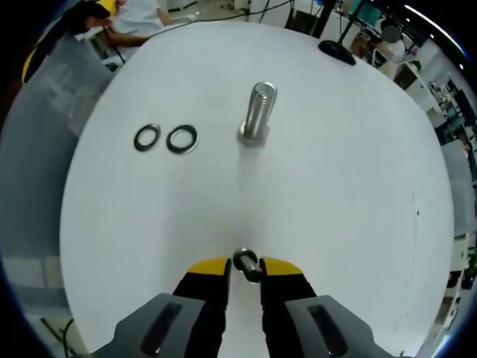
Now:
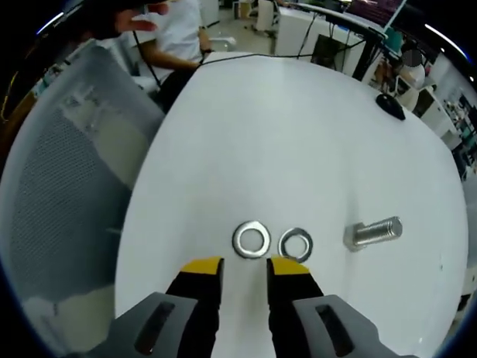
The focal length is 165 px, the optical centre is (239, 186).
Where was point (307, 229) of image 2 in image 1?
[196, 126]
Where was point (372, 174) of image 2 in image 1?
[286, 89]
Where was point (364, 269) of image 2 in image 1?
[271, 169]
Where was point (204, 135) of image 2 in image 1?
[135, 81]
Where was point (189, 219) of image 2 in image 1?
[112, 133]
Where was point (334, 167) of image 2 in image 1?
[235, 83]
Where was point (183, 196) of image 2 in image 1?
[112, 120]
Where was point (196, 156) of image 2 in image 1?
[126, 94]
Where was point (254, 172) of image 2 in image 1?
[161, 94]
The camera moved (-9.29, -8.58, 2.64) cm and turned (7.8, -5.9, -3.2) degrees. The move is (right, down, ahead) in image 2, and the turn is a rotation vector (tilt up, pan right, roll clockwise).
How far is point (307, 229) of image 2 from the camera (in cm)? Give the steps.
Match in image 1: (196, 126)
Lens distortion: too large to triangulate
Estimated depth: about 14.9 cm
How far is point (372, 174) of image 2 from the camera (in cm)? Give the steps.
Match in image 1: (286, 89)
Lens distortion: too large to triangulate
Estimated depth: about 17.2 cm
